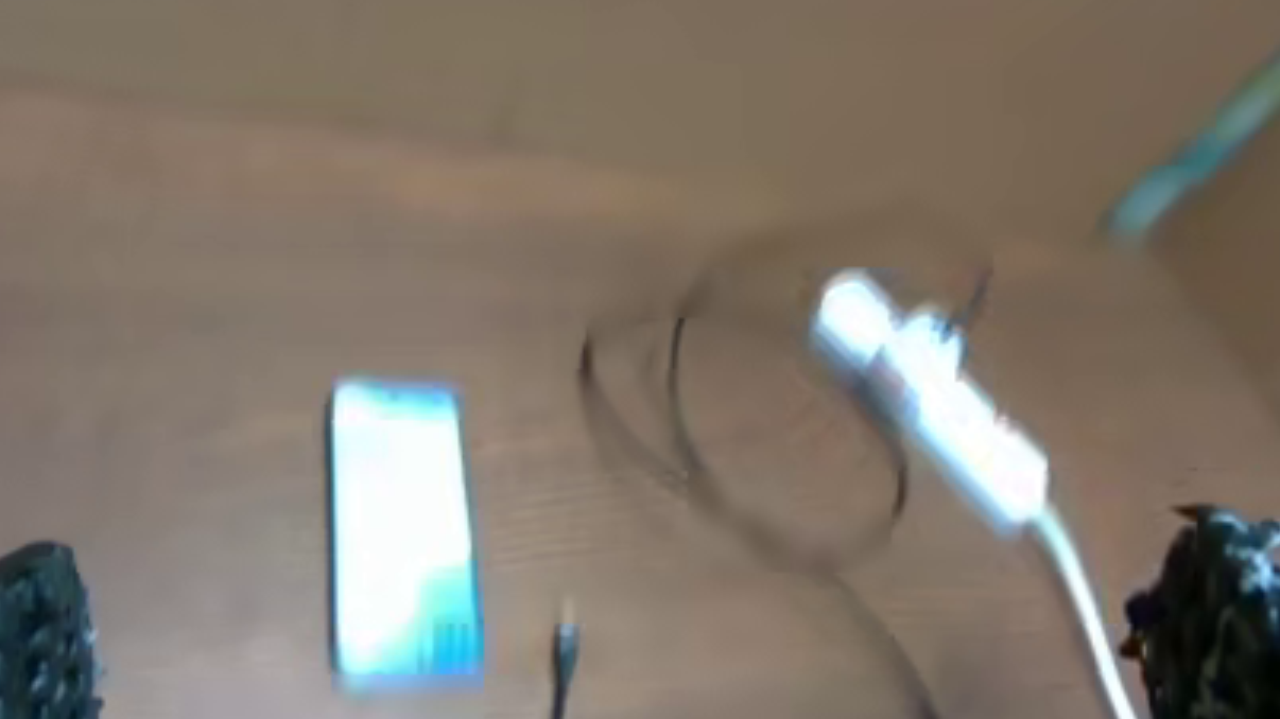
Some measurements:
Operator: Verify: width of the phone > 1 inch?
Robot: Yes.
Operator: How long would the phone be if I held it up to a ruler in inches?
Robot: Approximately 6.7 inches.
